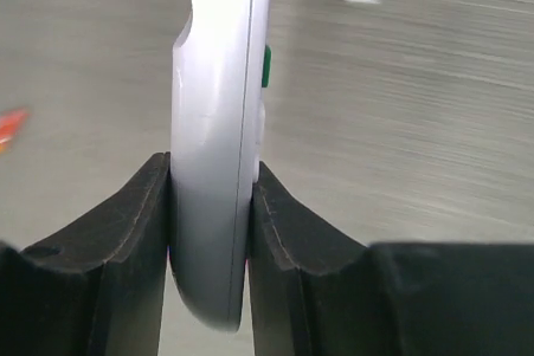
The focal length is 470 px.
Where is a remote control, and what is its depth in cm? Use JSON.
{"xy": [220, 66], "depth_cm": 9.8}
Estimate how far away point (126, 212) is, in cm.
9.6
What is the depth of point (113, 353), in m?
0.07
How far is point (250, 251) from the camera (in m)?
0.11
